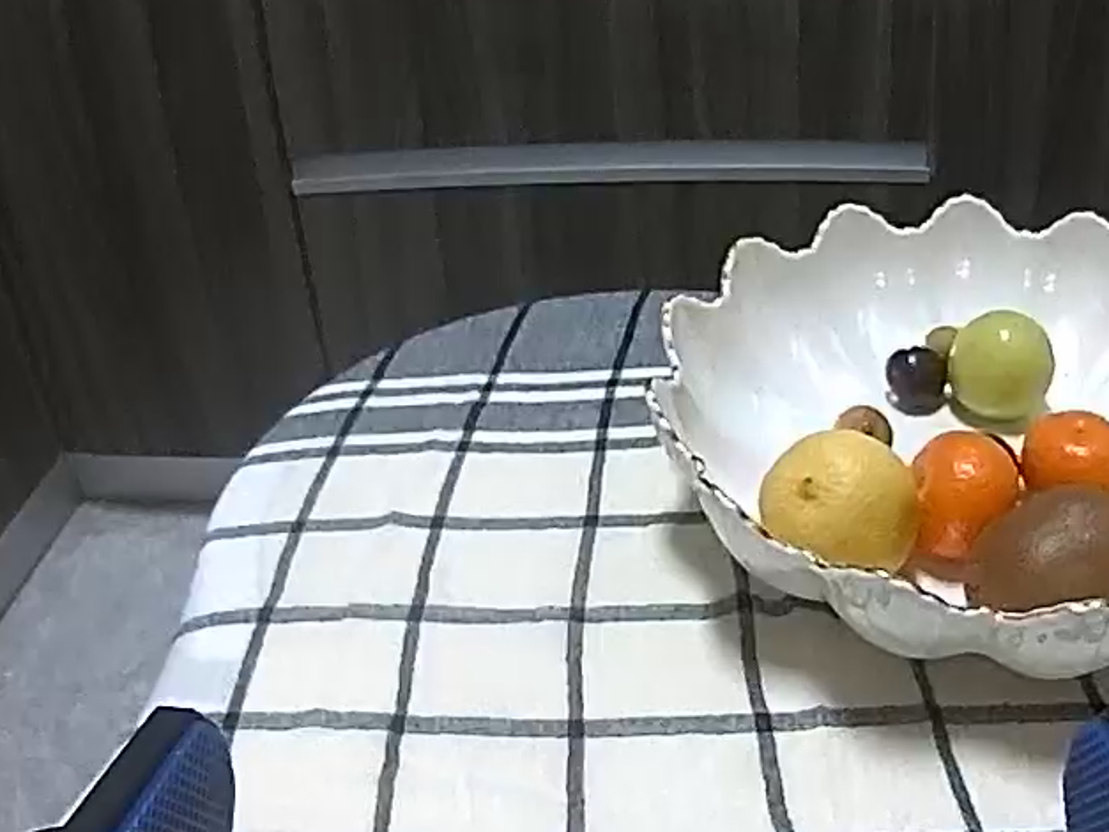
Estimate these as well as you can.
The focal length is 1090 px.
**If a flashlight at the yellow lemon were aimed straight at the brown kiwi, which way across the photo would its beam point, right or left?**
right

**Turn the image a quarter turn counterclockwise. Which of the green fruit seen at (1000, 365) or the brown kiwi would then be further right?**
the brown kiwi

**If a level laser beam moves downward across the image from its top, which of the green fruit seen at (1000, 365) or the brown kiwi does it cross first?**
the green fruit

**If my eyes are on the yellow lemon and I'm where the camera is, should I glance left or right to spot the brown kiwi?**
right

